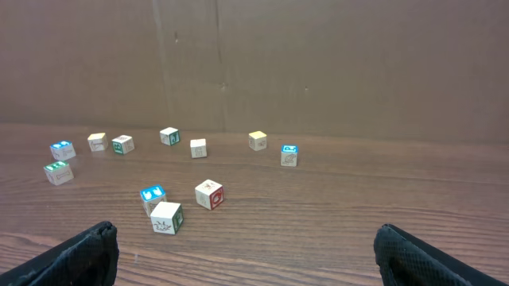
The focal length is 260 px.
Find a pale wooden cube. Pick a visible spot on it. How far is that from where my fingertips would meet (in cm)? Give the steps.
Where the fingertips would meet: pixel (251, 236), depth ≈ 9.5 cm
Pale wooden cube: pixel (167, 215), depth ≈ 33.3 cm
Forward = object depth − fingertip depth = 33.3 − 9.5 = 23.8 cm
Right of the fingertips ≈ -11.0 cm
Down from the fingertips ≈ 6.1 cm
Total distance = √(forward² + right² + down²) = √(23.8² + (-11.0)² + 6.1²) = 26.9 cm
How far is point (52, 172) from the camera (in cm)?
44.0
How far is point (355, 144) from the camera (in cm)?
57.2
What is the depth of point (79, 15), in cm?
60.2
